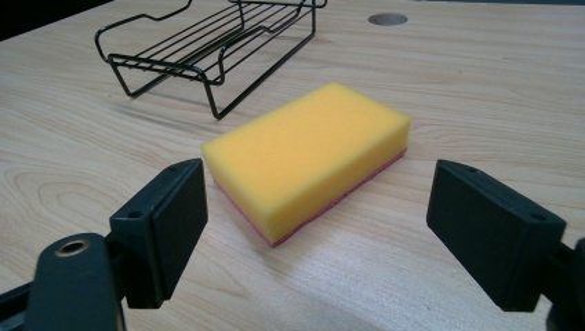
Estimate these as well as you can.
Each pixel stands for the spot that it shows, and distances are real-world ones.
distance from the point at (72,182) to the point at (131,105) = 3.9 inches
range to the point at (157,99) = 11.1 inches
the point at (131,105) distance from viewpoint = 11.0 inches
camera-to-point at (450,185) distance = 3.4 inches
distance camera to the point at (171,50) = 14.8 inches
the point at (250,59) vs the point at (371,291) farther = the point at (250,59)
depth to the point at (72,182) = 8.1 inches
